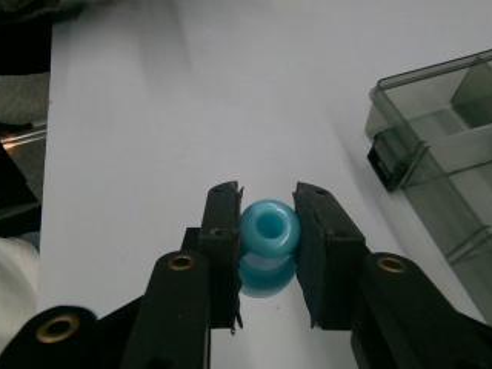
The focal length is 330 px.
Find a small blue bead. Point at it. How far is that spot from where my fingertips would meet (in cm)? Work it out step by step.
Where the fingertips would meet: pixel (259, 210), depth ≈ 11.2 cm
Small blue bead: pixel (271, 229), depth ≈ 9.0 cm
Forward = object depth - fingertip depth = 9.0 - 11.2 = -2.2 cm
Right of the fingertips ≈ 0.2 cm
Down from the fingertips ≈ 0.4 cm
Distance = √(forward² + right² + down²) = √((-2.2)² + 0.2² + 0.4²) = 2.2 cm
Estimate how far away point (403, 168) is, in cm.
17.8
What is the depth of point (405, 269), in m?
0.07
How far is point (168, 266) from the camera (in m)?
0.07
